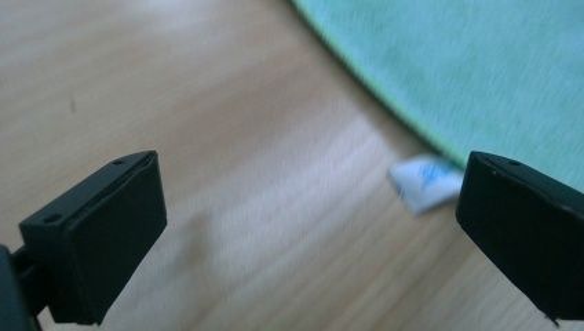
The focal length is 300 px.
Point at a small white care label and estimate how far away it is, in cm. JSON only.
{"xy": [422, 181], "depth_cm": 12.2}
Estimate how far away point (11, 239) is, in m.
0.109
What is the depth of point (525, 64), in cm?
15.0
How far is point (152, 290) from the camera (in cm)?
10.3
